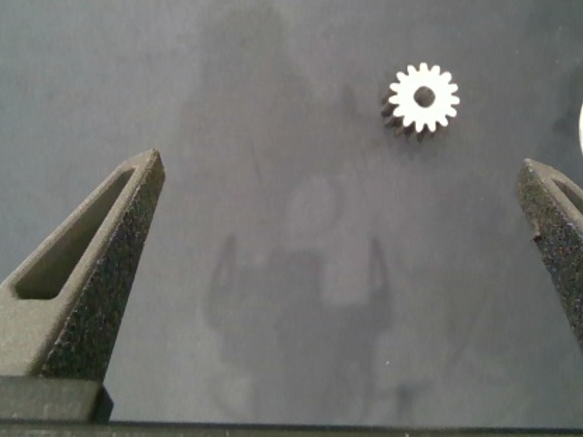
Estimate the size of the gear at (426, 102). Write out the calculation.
True size ≈ 4.8 cm
Edge pixels: (388, 93), (455, 109)
Apparent size = √((455 − 388)² + (109 − 93)²) = 69 px
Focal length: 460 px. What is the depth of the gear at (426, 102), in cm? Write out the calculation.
Depth = focal length × true size ÷ apparent size = 460 × 4.8 ÷ 69 = 32.0 cm
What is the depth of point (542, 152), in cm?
35.2
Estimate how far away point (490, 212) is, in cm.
34.5
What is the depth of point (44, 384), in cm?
6.2
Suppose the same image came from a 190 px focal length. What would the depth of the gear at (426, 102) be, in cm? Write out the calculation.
Depth = focal length × true size ÷ apparent size = 190 × 4.8 ÷ 69 = 13.2 cm
